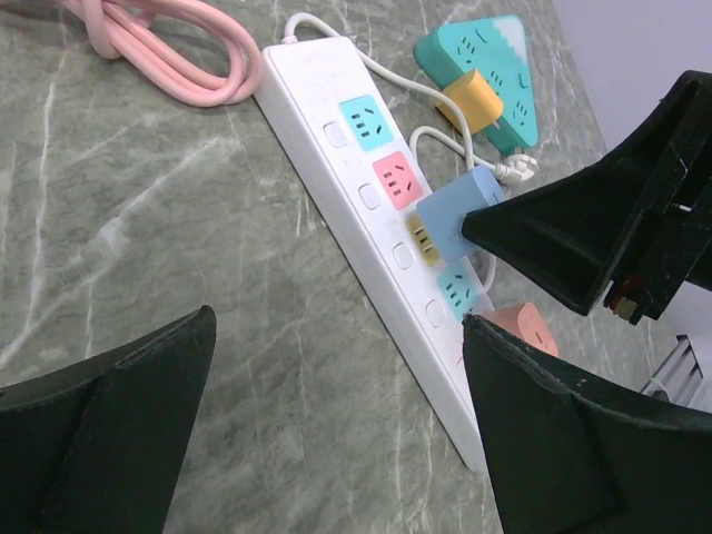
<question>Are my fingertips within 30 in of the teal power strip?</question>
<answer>yes</answer>
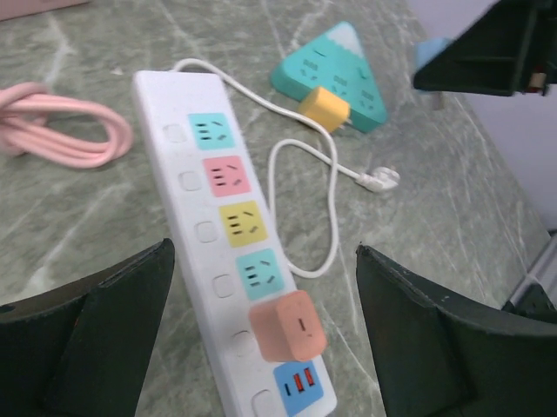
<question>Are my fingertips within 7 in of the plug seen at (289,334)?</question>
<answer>yes</answer>
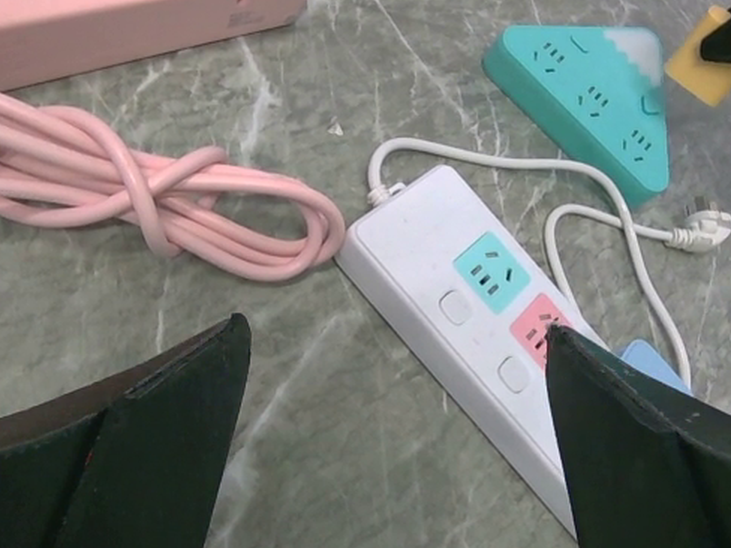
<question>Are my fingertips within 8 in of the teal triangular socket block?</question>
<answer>no</answer>
